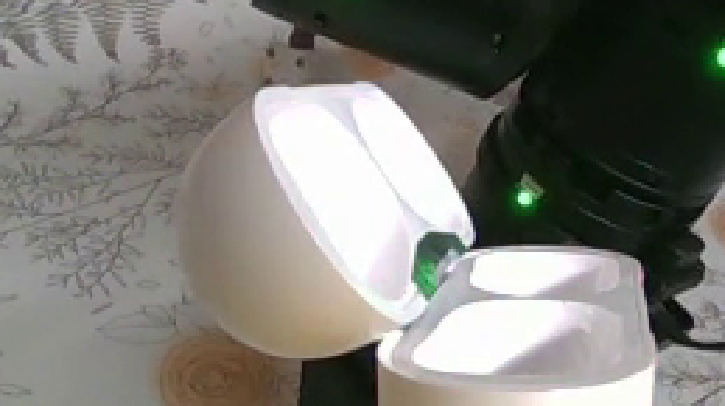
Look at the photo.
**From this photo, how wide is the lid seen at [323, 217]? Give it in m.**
About 0.021 m across.

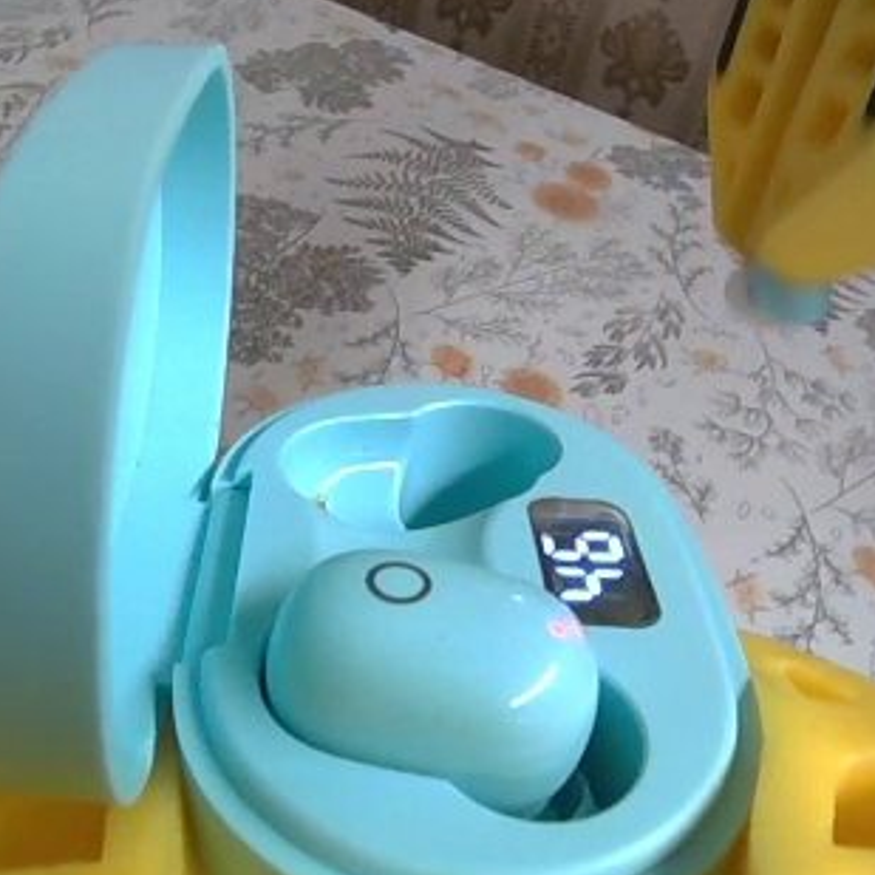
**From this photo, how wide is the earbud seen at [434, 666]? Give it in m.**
About 0.013 m across.

